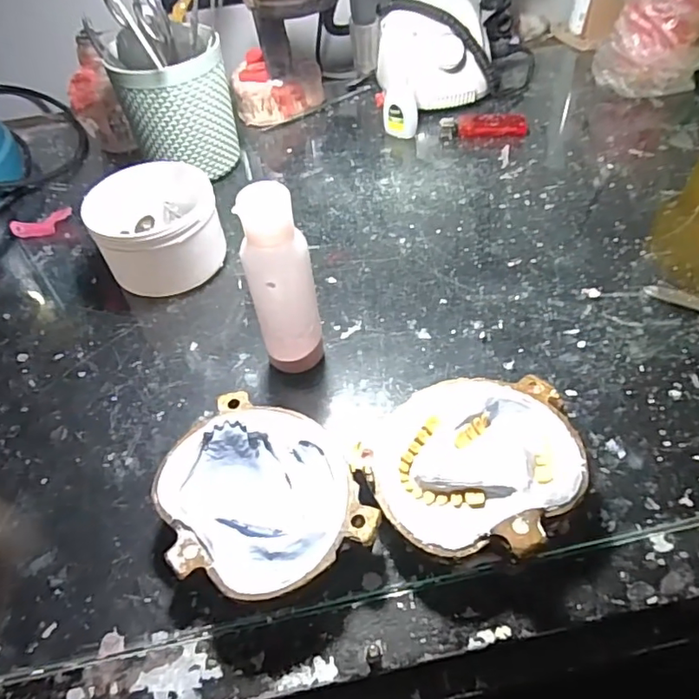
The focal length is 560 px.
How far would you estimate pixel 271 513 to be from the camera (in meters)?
0.281

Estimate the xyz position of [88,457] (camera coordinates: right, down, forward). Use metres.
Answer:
(-0.157, 0.065, 0.333)

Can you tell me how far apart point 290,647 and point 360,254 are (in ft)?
0.922

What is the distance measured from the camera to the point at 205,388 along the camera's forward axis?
1.191 ft

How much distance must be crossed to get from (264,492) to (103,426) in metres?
0.127

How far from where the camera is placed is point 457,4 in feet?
1.870

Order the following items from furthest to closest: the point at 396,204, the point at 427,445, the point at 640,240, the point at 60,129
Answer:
the point at 60,129 → the point at 396,204 → the point at 640,240 → the point at 427,445

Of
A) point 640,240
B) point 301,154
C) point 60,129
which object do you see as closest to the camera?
point 640,240

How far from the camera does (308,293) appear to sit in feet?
1.059

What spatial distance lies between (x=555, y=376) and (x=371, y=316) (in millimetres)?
129

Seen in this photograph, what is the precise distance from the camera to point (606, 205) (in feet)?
1.506

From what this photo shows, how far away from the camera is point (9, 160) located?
0.516 metres

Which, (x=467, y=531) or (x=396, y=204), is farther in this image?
(x=396, y=204)

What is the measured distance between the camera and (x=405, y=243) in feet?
1.460

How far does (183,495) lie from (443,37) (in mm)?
486

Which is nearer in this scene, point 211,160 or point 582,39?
point 211,160

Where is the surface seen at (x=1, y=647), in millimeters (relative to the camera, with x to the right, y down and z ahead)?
(-169, 145, 270)

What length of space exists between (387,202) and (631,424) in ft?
0.876

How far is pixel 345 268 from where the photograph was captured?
430 mm

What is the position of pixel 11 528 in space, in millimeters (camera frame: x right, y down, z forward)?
(-189, 100, 311)

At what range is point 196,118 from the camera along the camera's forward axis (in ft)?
1.527

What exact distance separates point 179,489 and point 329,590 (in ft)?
0.302

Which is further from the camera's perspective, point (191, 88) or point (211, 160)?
point (211, 160)
